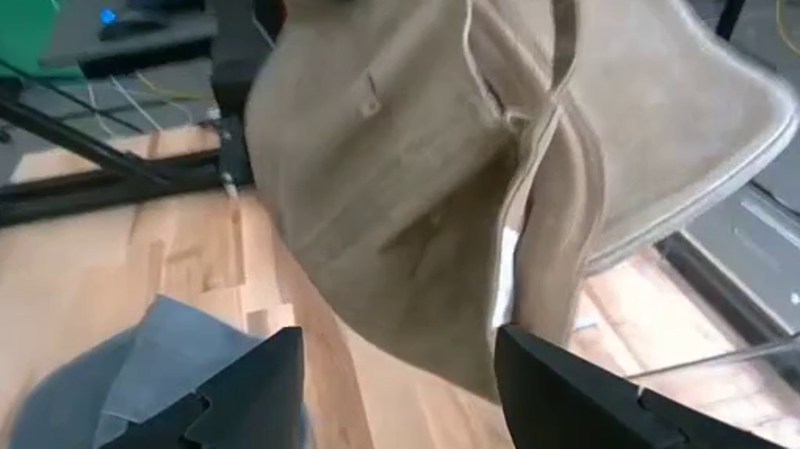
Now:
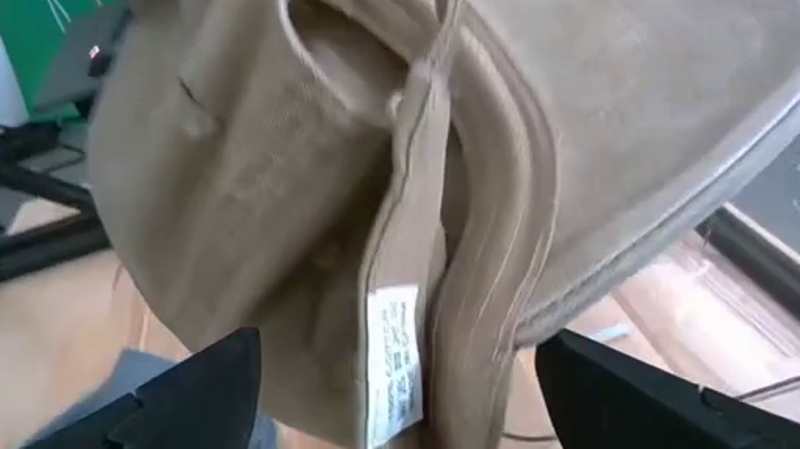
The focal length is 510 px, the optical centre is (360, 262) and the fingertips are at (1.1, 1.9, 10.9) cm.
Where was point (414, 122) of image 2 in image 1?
[543, 129]
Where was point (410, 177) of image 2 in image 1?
[536, 161]
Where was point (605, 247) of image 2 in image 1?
[639, 224]
